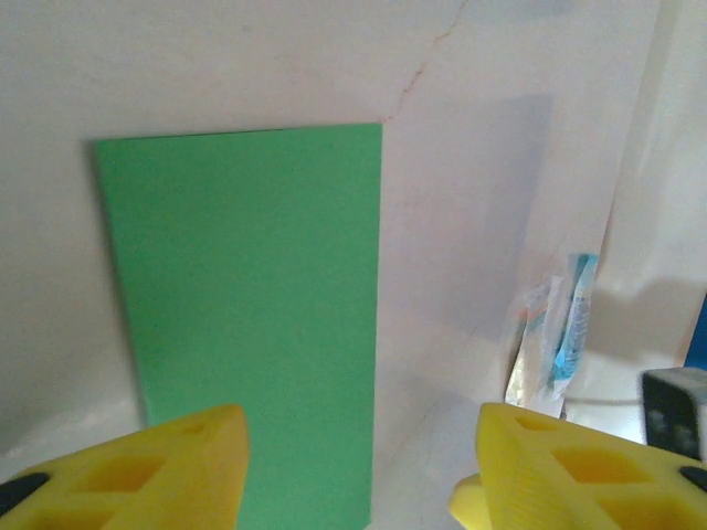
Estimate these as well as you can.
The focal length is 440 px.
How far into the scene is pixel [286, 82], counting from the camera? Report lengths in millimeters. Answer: 119
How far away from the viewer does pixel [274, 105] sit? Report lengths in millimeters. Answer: 118
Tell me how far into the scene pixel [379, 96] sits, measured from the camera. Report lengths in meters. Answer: 0.151
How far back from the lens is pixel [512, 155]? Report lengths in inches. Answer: 10.2
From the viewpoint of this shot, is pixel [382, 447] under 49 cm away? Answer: yes
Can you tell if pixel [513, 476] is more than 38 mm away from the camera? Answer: yes
